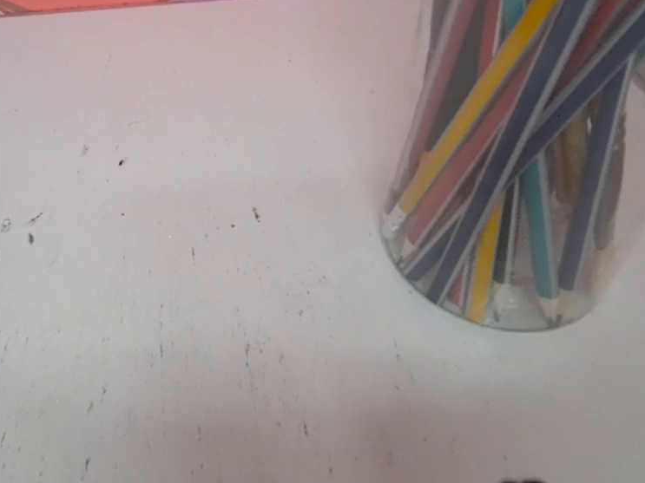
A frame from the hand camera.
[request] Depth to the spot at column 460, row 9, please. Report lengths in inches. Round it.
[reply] 6 inches
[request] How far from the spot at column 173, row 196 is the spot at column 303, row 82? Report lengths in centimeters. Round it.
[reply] 10 centimeters
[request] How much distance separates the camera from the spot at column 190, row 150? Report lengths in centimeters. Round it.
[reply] 27 centimeters
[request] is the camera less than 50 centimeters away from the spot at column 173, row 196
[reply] yes
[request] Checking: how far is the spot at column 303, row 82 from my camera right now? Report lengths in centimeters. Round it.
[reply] 31 centimeters
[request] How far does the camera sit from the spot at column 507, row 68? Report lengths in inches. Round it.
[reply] 6 inches
